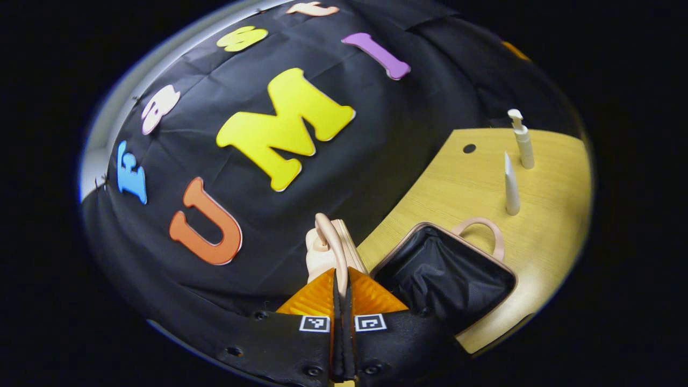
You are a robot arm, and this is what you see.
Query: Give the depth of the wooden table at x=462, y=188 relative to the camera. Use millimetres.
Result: Approximately 413 mm.
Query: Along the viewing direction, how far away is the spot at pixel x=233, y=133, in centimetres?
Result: Approximately 37.9 cm.
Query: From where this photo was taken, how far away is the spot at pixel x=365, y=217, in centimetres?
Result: Approximately 53.7 cm.
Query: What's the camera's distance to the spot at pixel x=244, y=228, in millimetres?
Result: Approximately 447 mm.
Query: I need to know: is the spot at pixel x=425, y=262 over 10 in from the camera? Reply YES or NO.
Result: YES.
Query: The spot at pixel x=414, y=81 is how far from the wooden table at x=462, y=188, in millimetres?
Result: Approximately 463 mm.
